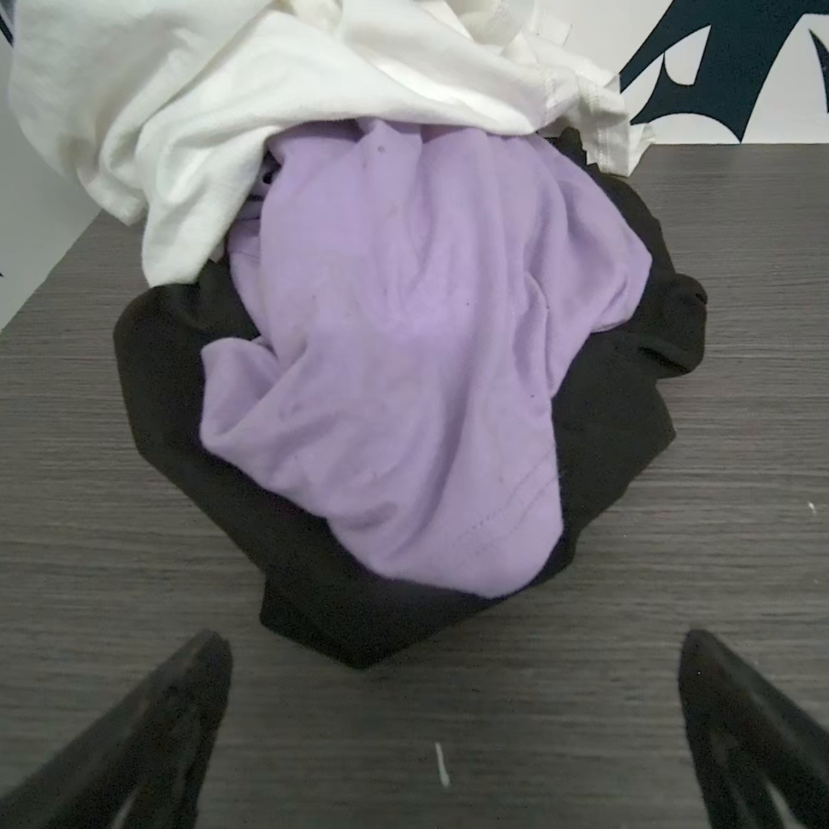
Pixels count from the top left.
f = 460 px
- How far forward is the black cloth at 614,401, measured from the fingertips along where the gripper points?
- 98 mm
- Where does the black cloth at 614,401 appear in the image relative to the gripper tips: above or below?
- Above
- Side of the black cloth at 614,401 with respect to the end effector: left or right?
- Right
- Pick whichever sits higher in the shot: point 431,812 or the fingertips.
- The fingertips
